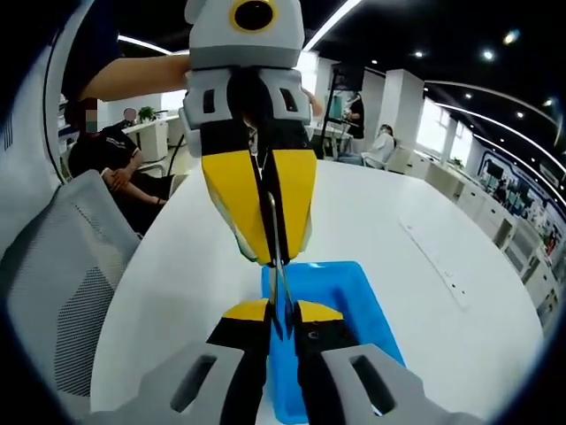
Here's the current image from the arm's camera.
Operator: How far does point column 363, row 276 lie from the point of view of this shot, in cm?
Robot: That's 20.5 cm.
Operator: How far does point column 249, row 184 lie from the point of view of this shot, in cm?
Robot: That's 7.6 cm.
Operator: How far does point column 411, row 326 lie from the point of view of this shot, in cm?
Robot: That's 19.0 cm.
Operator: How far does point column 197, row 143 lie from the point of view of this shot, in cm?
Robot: That's 8.0 cm.
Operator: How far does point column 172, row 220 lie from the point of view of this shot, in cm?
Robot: That's 32.6 cm.
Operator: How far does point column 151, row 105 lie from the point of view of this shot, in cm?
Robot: That's 304.0 cm.
